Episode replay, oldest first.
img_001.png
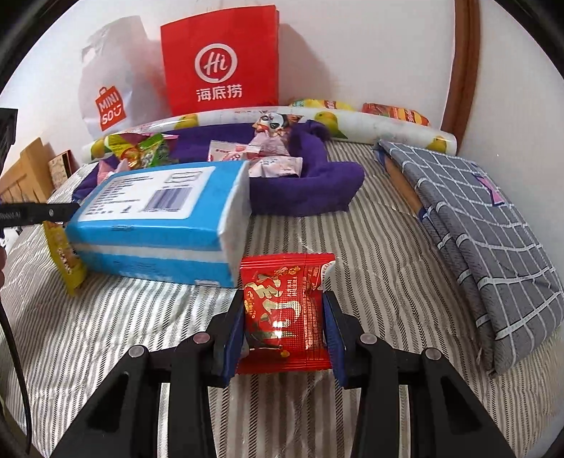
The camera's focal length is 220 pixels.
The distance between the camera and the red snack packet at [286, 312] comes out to 10 centimetres.
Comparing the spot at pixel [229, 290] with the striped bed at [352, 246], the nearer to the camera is the spot at pixel [229, 290].
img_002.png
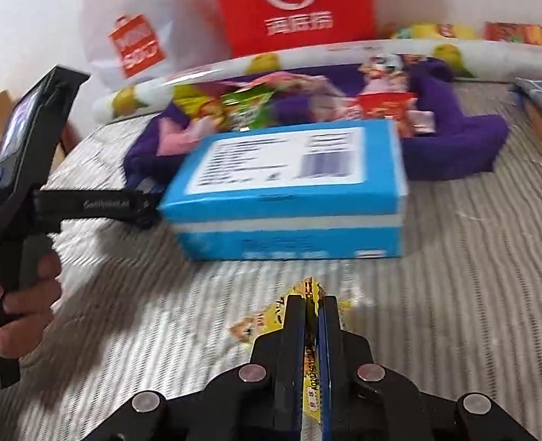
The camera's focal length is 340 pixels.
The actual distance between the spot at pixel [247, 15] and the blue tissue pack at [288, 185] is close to 38 centimetres.
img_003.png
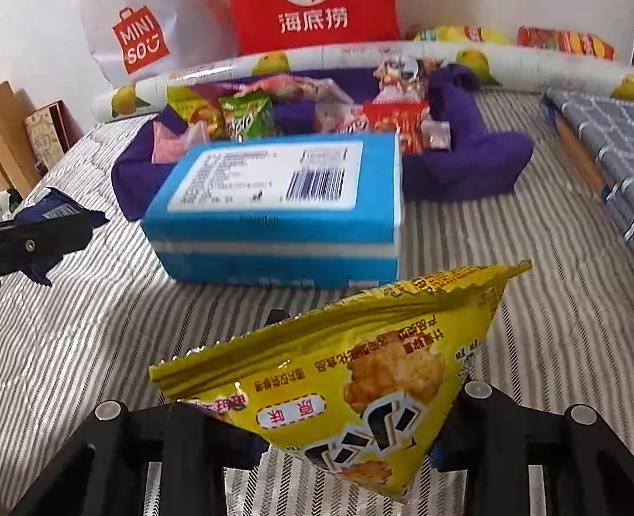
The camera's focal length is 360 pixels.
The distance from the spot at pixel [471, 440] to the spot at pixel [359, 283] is 14 centimetres.
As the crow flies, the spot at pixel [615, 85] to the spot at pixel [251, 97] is 46 centimetres.
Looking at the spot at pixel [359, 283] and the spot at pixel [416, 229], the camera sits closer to the spot at pixel [359, 283].
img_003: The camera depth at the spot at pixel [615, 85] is 31 centimetres.
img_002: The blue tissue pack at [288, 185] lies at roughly 20 centimetres from the camera.
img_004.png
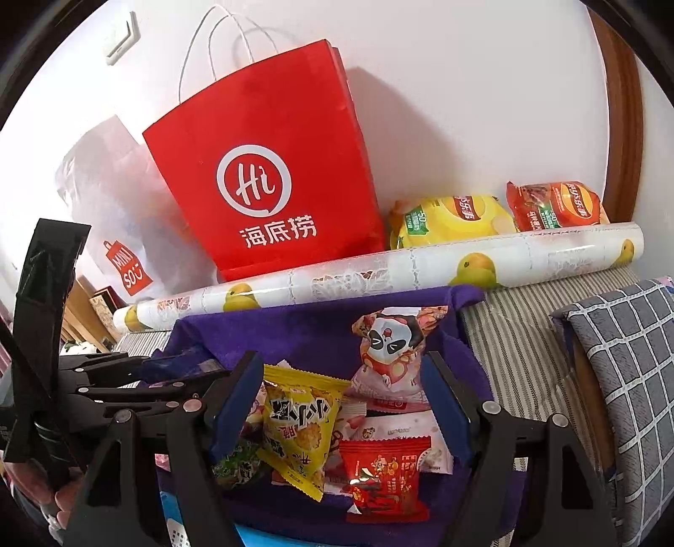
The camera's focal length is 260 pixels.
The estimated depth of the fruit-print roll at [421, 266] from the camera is 23 centimetres.
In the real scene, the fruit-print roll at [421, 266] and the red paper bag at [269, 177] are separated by 17 centimetres, point to point.
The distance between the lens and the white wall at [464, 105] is 26 centimetres.
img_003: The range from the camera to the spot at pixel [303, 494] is 14 centimetres.
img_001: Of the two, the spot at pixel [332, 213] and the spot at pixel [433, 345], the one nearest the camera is the spot at pixel [433, 345].
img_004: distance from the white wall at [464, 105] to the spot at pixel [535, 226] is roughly 19 centimetres
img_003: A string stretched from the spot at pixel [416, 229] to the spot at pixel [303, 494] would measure 18 centimetres.
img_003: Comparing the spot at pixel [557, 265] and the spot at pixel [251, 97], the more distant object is the spot at pixel [251, 97].
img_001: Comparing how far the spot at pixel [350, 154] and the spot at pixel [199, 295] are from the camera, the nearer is the spot at pixel [199, 295].
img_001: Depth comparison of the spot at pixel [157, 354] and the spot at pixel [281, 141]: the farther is the spot at pixel [281, 141].
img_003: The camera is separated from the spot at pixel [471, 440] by 7 centimetres.
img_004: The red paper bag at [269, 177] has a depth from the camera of 23 centimetres.
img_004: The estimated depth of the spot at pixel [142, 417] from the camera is 6 centimetres.
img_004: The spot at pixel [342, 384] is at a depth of 18 centimetres.
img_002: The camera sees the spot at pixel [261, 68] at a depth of 44 centimetres.
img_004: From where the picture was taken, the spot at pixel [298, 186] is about 24 centimetres away.
